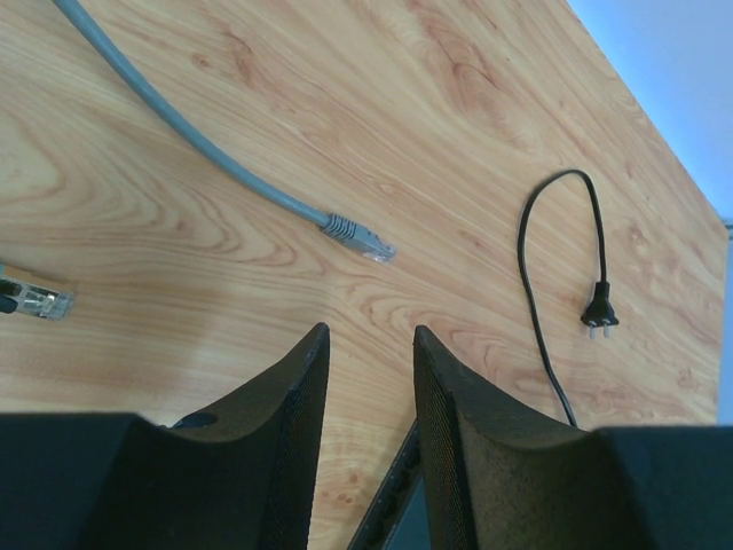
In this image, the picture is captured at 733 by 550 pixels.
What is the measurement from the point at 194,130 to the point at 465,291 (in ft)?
0.643

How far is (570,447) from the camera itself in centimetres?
3.9

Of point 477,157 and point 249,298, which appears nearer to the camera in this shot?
point 249,298

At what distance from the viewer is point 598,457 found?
0.035 metres

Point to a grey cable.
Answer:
[344, 229]

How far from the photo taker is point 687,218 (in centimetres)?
60.8

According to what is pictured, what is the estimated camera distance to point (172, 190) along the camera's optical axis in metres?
0.186

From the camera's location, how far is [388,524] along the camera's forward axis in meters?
0.236

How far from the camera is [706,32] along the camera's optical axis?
0.411m

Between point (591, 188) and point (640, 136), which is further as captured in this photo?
point (640, 136)

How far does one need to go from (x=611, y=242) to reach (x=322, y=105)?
13.77 inches

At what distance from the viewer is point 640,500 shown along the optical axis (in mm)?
30

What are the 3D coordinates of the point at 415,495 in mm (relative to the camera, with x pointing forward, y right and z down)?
(241, 22, 118)

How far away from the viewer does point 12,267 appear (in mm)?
150

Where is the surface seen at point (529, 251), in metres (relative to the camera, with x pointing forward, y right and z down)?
(0.358, 0.125, -0.021)

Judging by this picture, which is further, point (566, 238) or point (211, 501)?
point (566, 238)

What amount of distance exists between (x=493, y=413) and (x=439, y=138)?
0.242 metres

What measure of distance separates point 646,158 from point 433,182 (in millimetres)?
371
